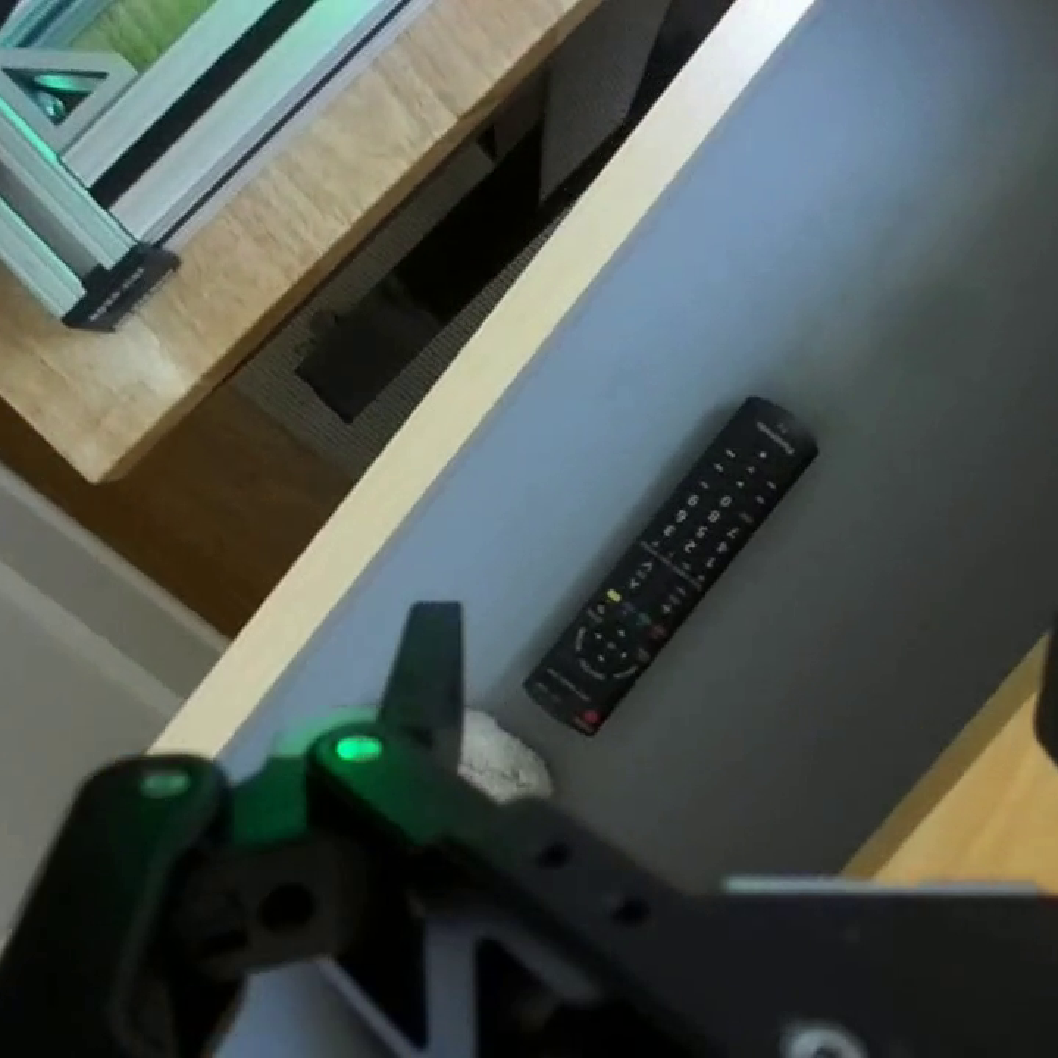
Q1. Can you estimate how long the remote at (747, 472) is? Round it.
A1. About 8 inches.

Q2. How broad is the remote at (747, 472)? Round it.
A2. About 2 inches.

